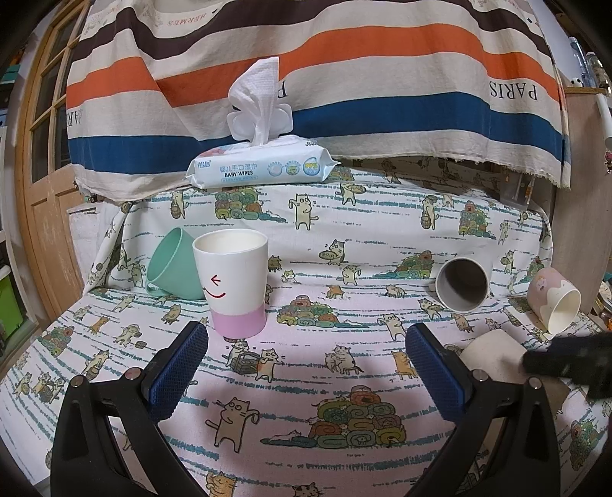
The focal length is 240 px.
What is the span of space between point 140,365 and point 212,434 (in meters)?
0.12

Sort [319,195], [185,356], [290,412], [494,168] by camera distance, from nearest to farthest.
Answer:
[185,356]
[290,412]
[319,195]
[494,168]

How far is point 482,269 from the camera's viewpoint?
24.5cm

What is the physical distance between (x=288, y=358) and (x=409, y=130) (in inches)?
14.97

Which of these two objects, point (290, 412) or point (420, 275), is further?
point (420, 275)

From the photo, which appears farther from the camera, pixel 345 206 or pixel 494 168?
pixel 494 168

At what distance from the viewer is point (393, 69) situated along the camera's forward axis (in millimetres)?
273

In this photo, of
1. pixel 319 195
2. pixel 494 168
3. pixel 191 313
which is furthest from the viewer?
pixel 494 168

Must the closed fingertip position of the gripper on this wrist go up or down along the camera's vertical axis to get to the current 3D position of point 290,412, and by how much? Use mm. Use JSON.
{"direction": "down", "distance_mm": 92}

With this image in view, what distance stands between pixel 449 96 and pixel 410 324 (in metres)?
0.34

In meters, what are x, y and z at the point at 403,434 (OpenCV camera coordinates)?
(0.078, 0.140, 0.132)

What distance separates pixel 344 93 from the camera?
0.32 metres

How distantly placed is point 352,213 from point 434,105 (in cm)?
23.2

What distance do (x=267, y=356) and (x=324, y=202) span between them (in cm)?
21.6

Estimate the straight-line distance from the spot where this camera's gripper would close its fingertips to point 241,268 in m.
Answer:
0.10

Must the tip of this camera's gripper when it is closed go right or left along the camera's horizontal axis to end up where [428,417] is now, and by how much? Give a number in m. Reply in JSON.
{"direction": "right", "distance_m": 0.105}

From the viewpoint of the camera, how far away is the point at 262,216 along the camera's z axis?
1.100ft

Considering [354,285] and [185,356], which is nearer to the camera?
[185,356]

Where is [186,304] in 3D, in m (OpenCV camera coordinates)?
(-0.165, 0.069, 0.297)

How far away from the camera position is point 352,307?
0.993 ft

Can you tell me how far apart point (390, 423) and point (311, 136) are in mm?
414

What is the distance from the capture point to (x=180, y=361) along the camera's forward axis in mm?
79

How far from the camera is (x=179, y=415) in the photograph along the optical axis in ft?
0.46

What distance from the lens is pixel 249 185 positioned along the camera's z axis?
326mm

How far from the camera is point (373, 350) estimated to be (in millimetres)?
230

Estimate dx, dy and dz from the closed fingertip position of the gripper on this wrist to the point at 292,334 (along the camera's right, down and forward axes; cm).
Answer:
(-1.3, 5.4, 12.5)

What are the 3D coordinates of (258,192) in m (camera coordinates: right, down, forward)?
(-0.067, -0.090, 0.328)
